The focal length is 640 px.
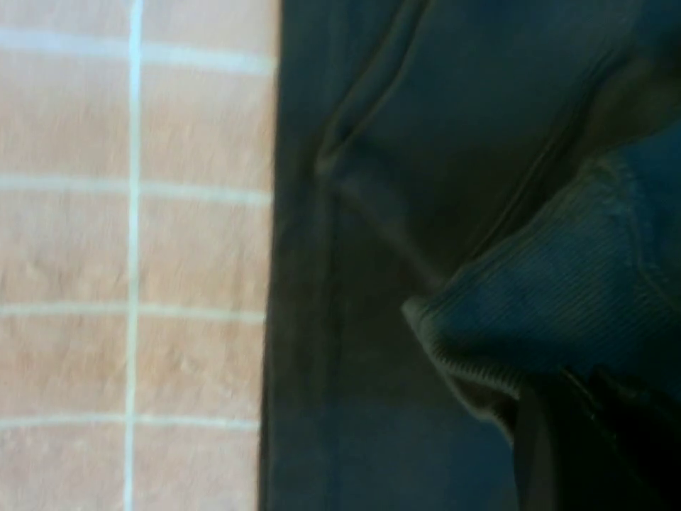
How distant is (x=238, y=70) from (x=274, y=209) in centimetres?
4.0

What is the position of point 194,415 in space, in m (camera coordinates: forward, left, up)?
(0.208, 0.048, -0.052)

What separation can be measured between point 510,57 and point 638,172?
0.169ft

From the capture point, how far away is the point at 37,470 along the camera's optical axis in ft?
0.686

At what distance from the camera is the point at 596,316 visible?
14.2 centimetres

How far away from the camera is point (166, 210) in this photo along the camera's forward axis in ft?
0.614

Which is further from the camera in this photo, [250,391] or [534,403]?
[250,391]

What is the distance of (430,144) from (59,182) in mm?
106

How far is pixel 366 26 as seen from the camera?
17.6 centimetres

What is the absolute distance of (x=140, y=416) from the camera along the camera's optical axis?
0.207m

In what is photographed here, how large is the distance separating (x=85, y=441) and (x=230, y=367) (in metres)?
0.054

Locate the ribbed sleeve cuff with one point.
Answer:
(552, 313)

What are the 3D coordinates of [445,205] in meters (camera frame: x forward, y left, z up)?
(0.185, -0.030, 0.014)

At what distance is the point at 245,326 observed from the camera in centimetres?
20.0

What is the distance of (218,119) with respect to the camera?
0.594 ft

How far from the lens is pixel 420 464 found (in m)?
0.206

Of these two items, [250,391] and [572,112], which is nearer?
[572,112]

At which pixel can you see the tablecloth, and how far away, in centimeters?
[56, 249], 18.8 centimeters

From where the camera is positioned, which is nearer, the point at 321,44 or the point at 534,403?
the point at 534,403
